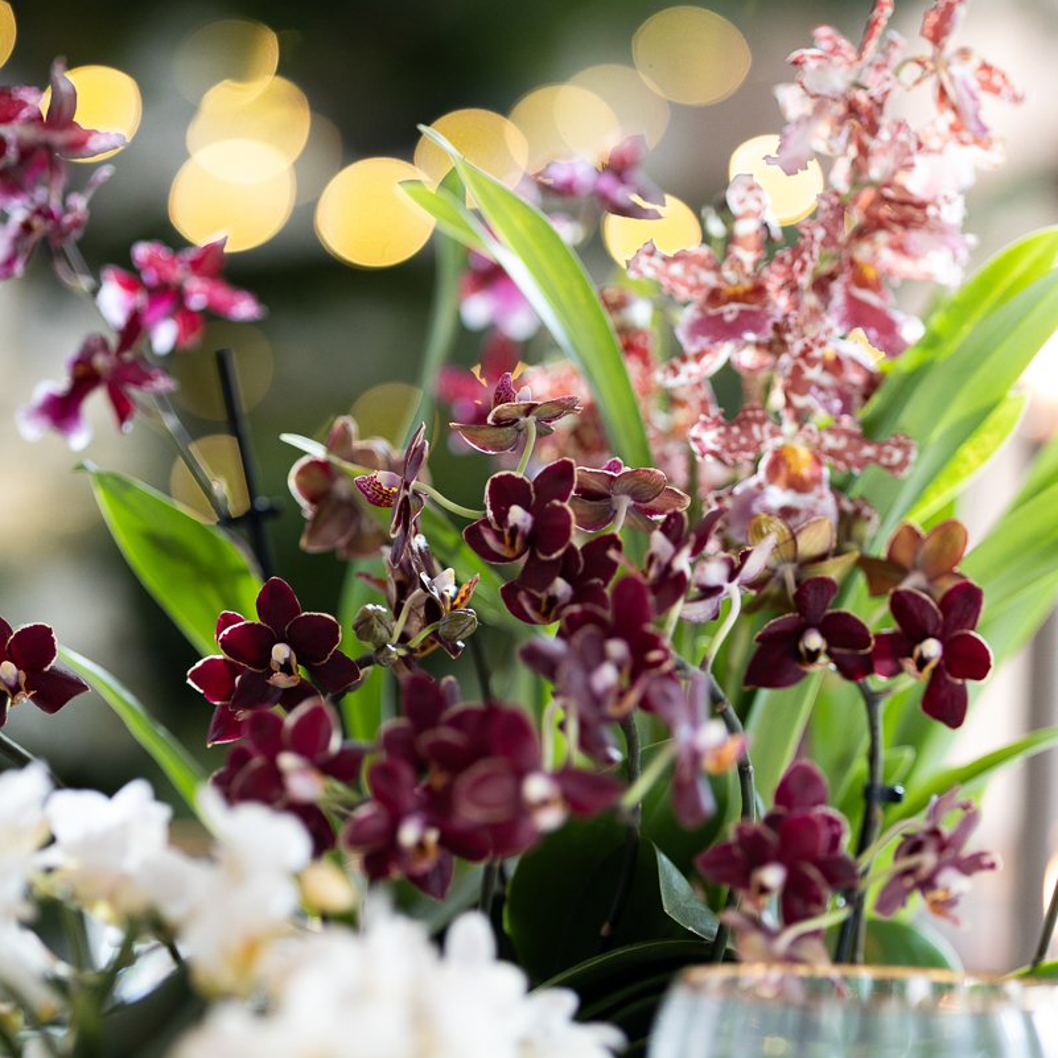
please estimate depth for the thin black support stake at (246, 455)
Roughly is fine.
Roughly 1.04 m from the viewpoint.

For this image, determine the depth of point (869, 66). Roughly is fine.
1.00 m or so.

What is the depth value of point (390, 1046)? Roughly is fine.
Point (390, 1046) sits about 0.78 m away.

How much distance separates the camera from point (867, 102)? Roughly is fine.
About 1.00 m.

Can you measure point (867, 102) to the thin black support stake at (246, 455)? Roughly is fine.
They're about 0.19 m apart.

Based on this photo, what's the distance between point (390, 1046) and point (148, 886)? Roughly is fine.
~0.08 m

